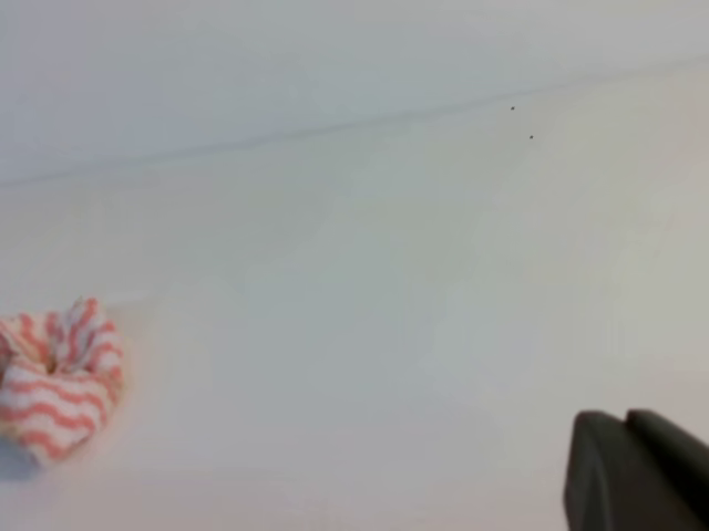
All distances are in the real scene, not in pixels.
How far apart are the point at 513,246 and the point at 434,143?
15.4cm

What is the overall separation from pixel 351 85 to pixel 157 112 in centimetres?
16.7

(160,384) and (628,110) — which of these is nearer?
(160,384)

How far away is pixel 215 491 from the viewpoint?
311 mm

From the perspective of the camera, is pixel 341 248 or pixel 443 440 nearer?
pixel 443 440

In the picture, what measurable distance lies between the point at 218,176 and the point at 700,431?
1.269ft

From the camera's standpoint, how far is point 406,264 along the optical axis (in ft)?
1.421

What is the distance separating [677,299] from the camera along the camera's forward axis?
0.391 metres

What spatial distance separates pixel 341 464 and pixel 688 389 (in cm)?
17.7

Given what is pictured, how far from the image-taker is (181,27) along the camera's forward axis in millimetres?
534

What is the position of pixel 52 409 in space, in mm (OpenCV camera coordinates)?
(-139, 60, 325)

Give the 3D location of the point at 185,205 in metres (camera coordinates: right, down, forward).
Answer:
(-0.120, -0.061, 0.517)

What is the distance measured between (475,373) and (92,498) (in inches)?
7.75

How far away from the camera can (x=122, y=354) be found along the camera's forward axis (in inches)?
15.20

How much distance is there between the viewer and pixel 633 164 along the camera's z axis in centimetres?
50.8

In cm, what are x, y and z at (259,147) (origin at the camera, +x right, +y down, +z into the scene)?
(-7.1, -11.9, 58.4)

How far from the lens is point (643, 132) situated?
546 millimetres

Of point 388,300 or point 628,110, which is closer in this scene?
point 388,300

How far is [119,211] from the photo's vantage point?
51.9 cm

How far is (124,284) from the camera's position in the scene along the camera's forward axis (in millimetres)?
441

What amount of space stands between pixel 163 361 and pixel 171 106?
275 millimetres
